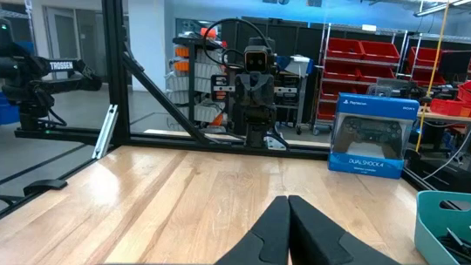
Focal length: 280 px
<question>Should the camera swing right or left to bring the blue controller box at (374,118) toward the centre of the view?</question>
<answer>Right.</answer>
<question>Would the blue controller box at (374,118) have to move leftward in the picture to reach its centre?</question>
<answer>Yes.</answer>
